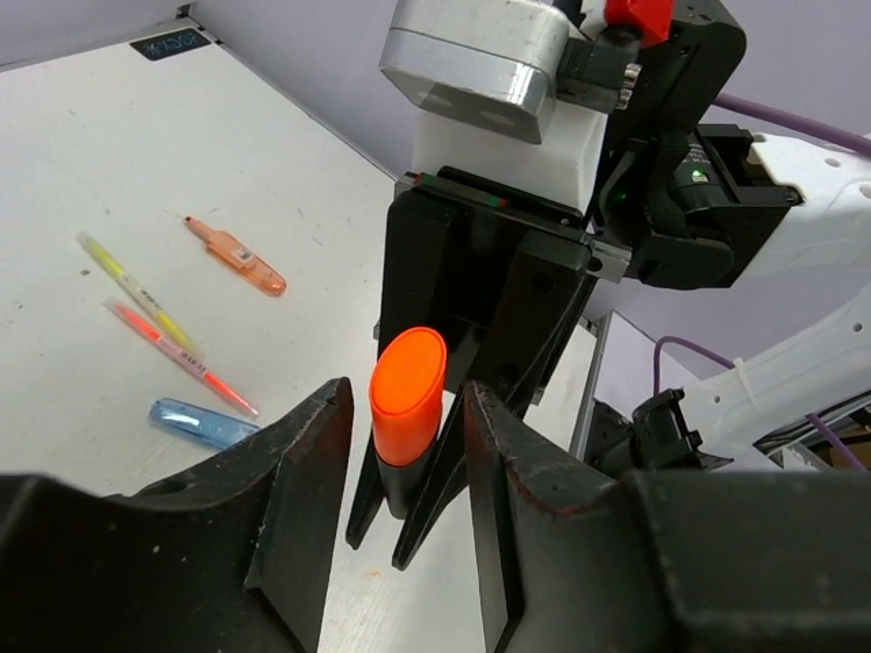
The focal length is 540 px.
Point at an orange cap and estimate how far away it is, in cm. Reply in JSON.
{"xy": [406, 387], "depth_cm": 12.6}
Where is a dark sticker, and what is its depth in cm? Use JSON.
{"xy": [155, 48], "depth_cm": 64.3}
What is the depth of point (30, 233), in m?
0.44
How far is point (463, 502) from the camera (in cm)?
50.1
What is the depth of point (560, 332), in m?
0.19
